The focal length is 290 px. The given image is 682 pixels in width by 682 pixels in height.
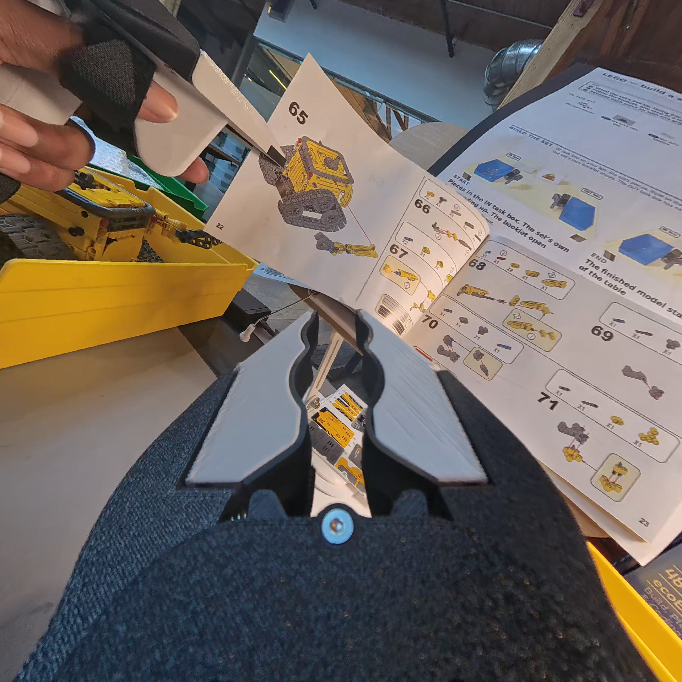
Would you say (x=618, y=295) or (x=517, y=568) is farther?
(x=618, y=295)

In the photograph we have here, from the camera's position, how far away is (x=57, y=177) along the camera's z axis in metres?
0.156

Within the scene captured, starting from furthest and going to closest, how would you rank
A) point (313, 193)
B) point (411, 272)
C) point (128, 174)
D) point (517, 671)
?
point (128, 174), point (411, 272), point (313, 193), point (517, 671)

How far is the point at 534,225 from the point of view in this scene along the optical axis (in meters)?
0.235

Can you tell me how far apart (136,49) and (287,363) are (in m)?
0.151

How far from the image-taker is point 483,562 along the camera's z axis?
0.155 ft

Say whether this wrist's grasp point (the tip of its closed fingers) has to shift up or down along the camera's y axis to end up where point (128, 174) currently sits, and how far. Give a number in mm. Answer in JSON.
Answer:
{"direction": "up", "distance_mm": 253}

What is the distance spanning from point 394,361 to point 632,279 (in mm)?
227

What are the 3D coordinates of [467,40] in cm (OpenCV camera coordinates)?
(143.8, -341.4, 324.9)

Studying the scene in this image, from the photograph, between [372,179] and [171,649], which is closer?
[171,649]

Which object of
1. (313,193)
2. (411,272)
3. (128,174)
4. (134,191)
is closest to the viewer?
(313,193)

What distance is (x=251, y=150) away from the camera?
176 mm

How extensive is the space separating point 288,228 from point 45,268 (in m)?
0.159

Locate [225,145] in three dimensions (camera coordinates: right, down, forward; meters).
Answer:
(-1.975, -3.336, 4.873)

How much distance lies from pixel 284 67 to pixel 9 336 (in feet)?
20.764

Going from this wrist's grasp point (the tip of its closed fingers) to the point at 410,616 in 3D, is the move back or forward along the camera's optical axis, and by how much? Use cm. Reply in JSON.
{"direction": "back", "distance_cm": 11.1}

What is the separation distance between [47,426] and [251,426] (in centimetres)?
22.7

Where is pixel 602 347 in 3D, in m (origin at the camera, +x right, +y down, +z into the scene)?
(0.177, 0.005, 0.193)

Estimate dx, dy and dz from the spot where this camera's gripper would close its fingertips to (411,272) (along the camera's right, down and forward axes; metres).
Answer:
(0.053, -0.037, 0.064)

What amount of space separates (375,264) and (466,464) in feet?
0.550

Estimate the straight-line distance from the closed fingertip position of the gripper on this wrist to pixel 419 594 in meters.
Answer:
0.122

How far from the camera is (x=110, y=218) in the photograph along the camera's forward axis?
25.9 cm

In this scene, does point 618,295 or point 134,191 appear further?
point 134,191

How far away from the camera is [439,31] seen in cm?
336.1

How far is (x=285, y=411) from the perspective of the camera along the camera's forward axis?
7.9 cm

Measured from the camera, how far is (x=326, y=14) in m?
3.951

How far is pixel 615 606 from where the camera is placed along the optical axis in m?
0.265
